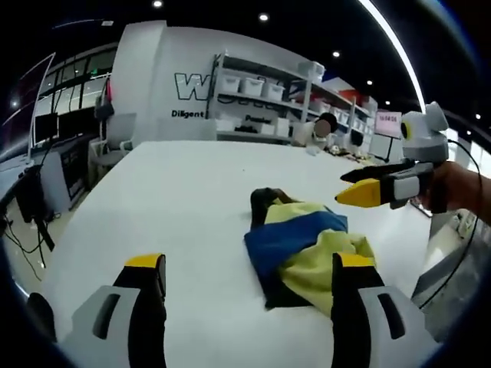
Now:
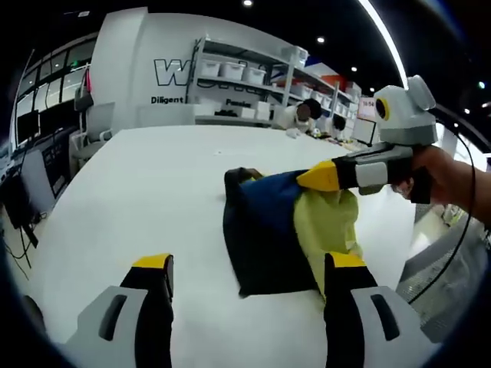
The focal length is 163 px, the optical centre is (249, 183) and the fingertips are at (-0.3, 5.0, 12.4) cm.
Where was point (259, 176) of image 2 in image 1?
[285, 196]
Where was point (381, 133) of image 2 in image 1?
[404, 151]
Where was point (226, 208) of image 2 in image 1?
[252, 226]
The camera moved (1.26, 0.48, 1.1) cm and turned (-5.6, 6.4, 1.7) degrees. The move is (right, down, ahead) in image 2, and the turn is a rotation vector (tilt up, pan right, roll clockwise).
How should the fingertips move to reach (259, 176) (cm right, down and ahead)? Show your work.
Same point in image 1: (285, 196)
Lens distortion: small
With the camera's turn undone = (285, 196) rotated by (5.6, -6.4, -1.7) degrees = (266, 179)
Disparity in x = 266 - 259 = 7 px, too small to triangulate
Depth ~ 30.7 cm
Right of the camera = (x - centre x) * depth / focal length = (259 - 249) * 30.7 / 163 = 1.9 cm
Down from the camera = (y - centre y) * depth / focal length = (176 - 183) * 30.7 / 163 = -1.3 cm
From the fingertips = (right, down, depth) - fingertips = (1.9, -1.3, 30.7) - (-0.3, 5.0, 12.4) = (2.2, -6.3, 18.3) cm
Would closing now pinch that exact spot? no
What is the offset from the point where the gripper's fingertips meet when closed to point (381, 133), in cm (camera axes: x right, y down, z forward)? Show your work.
Same point in image 1: (404, 151)
Lens distortion: too large to triangulate
Depth ~ 14.6 cm
Right of the camera ~ 16.5 cm
Down from the camera ~ -6.2 cm
From the fingertips = (right, down, depth) - fingertips = (16.5, -6.2, 14.6) - (-0.3, 5.0, 12.4) = (16.8, -11.2, 2.2) cm
Would closing now pinch that exact spot? no
